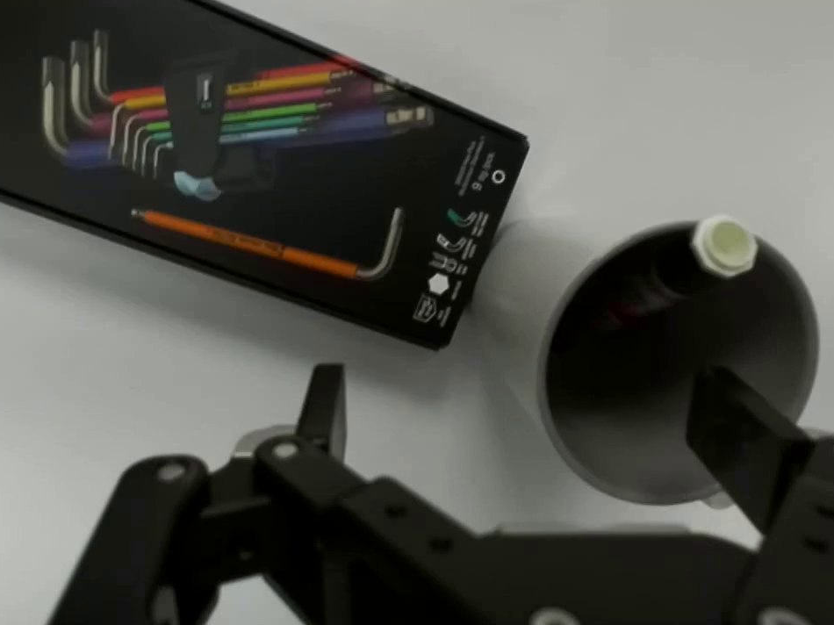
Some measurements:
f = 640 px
<question>How much jaw opening does the marker require? (Unit: m) Reply in plain English.</question>
<answer>Width-wise, the marker comes in at 0.015m.</answer>
<question>Which is closest to the camera between the marker and the mug? Reply in plain English.</question>
<answer>Of the mug and the marker, the one nearer the lens is the marker.</answer>
<question>what's the real distance the marker at (x=714, y=248) to the black box at (x=248, y=168)
(Unit: m) Reply in plain English.</question>
<answer>The straight-line distance between the marker and the black box is 0.164m.</answer>
